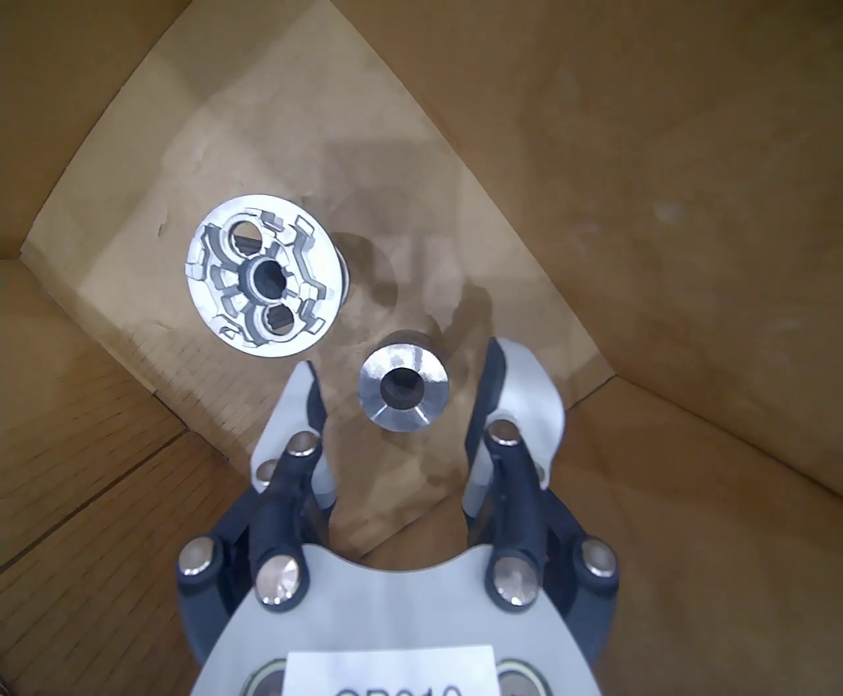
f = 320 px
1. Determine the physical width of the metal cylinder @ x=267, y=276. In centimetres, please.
6.0 centimetres
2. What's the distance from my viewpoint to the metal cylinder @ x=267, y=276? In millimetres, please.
126 millimetres
